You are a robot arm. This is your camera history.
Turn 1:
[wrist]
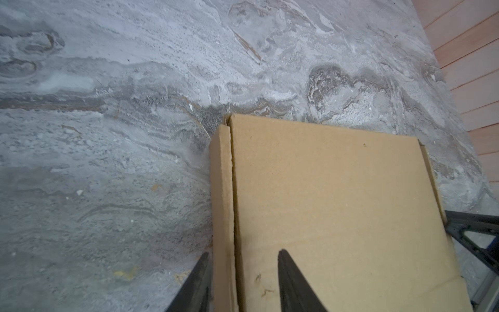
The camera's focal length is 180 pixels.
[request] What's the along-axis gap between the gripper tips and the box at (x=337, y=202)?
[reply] About 2.6 inches.
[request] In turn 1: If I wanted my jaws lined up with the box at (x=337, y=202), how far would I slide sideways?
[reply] 3.5 inches to the right.
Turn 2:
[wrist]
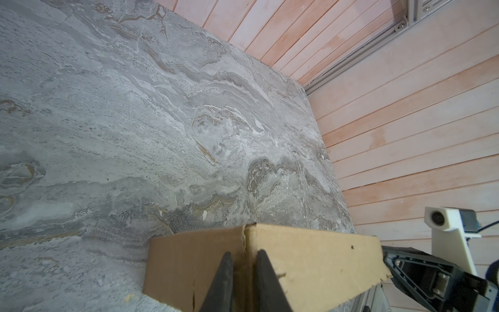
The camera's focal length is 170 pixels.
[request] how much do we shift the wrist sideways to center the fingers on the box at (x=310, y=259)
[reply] 2.0 inches to the right.
